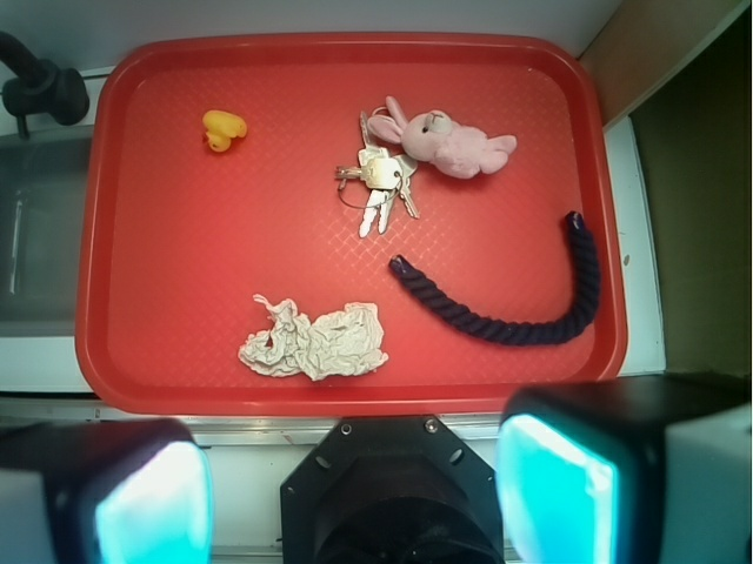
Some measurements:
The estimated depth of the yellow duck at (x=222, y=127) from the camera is 29.2 cm.
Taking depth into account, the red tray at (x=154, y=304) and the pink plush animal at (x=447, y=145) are 24.5 cm apart.
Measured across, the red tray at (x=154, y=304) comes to 40.5 cm.
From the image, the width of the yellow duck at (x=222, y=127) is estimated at 3.0 cm.
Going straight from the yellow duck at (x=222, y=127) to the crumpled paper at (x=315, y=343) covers 18.0 cm.
